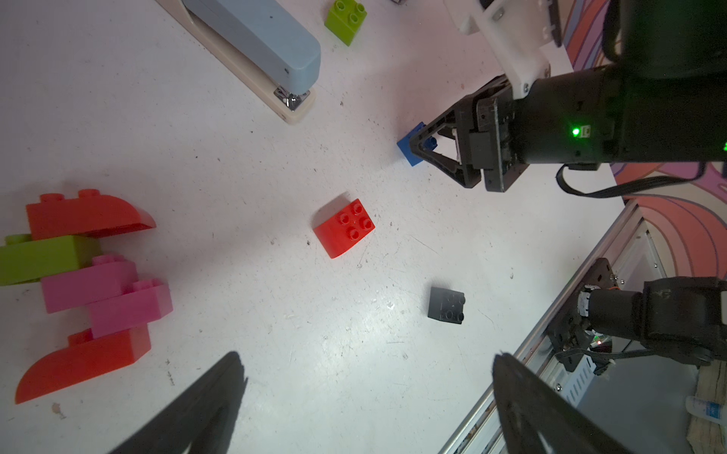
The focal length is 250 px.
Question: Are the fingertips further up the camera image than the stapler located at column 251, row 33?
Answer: No.

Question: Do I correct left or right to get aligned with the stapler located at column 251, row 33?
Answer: Left, judging by the image.

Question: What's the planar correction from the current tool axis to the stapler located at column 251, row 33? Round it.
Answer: It's 8 cm to the left and 12 cm up.

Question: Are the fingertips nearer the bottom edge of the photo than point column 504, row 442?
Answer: No.

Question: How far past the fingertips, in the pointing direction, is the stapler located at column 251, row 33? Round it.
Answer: 15 cm.

